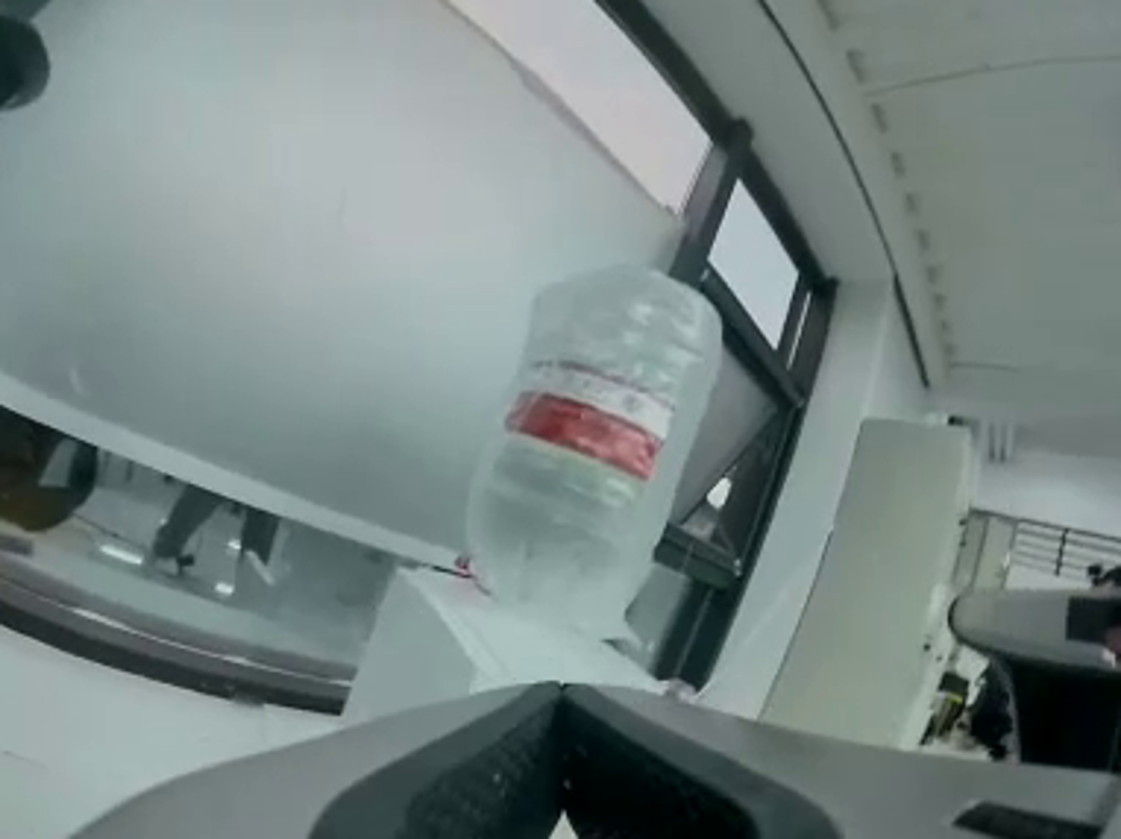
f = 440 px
[request] What's the actual width across the bottle at [579, 470] (centimeters)? Answer in a sentence.
[reply] I'd say 21.3 centimeters.
[request] how long is the thing, the bottle at [579, 470]
Report lengths in centimeters. Tell me briefly.
[reply] Somewhere around 42.2 centimeters.
[request] The bottle at [579, 470] — depth (centimeters)? Tell me briefly.
[reply] Close to 48.1 centimeters.
